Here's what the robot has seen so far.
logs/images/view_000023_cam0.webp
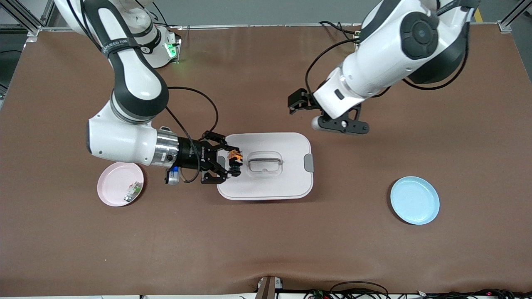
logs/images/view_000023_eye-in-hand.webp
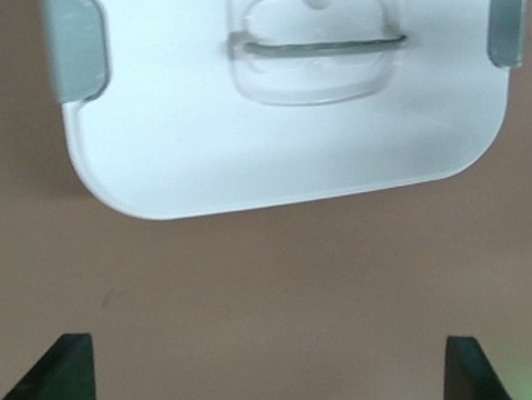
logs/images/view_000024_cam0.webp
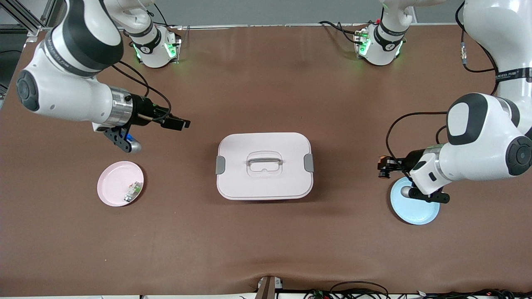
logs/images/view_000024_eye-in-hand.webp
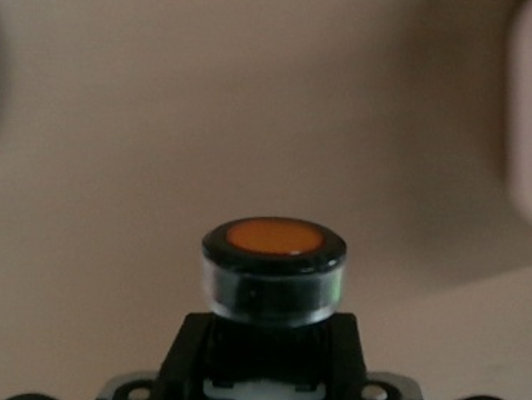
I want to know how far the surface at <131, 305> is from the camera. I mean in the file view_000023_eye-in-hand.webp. 587 millimeters
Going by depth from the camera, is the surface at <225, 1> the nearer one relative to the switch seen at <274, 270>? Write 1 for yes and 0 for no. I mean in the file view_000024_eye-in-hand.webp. 0
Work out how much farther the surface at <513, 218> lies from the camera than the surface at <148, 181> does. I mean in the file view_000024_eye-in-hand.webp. 81 millimeters
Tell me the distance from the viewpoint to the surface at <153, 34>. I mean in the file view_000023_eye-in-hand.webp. 362 millimeters
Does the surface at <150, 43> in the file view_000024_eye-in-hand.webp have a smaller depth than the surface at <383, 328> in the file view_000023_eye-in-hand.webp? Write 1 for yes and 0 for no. 1
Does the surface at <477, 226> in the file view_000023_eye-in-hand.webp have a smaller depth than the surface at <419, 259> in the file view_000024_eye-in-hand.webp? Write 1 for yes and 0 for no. 0
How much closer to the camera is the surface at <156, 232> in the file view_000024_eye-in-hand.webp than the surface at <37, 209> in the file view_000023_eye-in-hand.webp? 119 millimeters
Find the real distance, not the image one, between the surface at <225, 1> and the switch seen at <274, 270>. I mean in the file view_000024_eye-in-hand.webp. 267 millimeters
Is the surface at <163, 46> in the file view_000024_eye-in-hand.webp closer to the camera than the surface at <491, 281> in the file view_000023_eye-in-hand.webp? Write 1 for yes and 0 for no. 1
